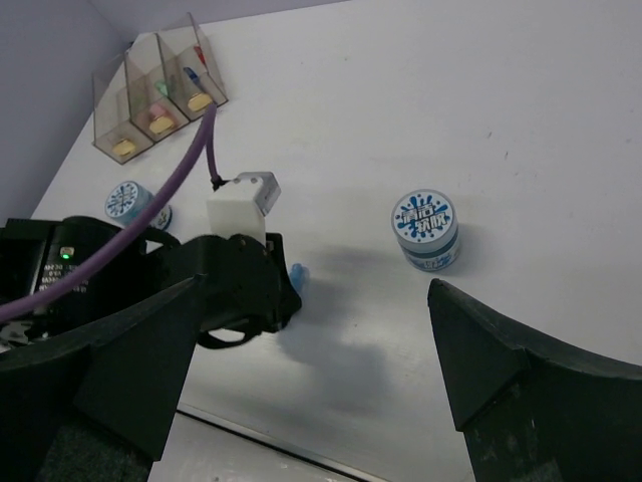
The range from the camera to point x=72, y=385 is 3 inches.
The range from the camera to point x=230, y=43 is 30 inches.
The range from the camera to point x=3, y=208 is 29 inches.
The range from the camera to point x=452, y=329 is 5 inches.
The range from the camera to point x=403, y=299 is 17 inches.
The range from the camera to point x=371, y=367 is 16 inches.
